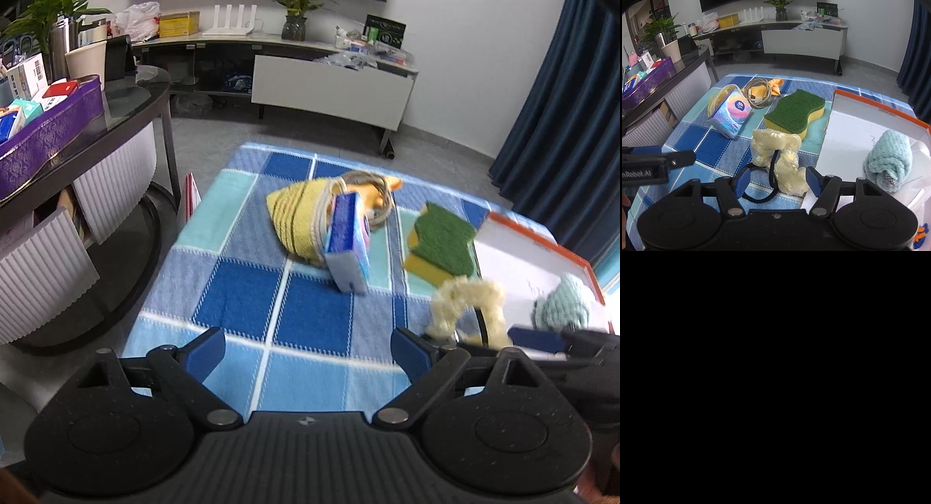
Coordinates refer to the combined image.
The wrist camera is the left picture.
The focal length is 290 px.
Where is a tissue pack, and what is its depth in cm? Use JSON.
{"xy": [346, 248], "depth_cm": 21.0}
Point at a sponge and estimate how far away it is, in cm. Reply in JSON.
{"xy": [442, 241], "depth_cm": 27.3}
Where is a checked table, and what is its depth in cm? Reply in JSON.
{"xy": [241, 294], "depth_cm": 22.9}
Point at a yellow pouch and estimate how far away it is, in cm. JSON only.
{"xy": [298, 216], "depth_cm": 24.2}
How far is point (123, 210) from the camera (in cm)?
44.0
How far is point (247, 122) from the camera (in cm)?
126.9
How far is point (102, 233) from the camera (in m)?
0.402
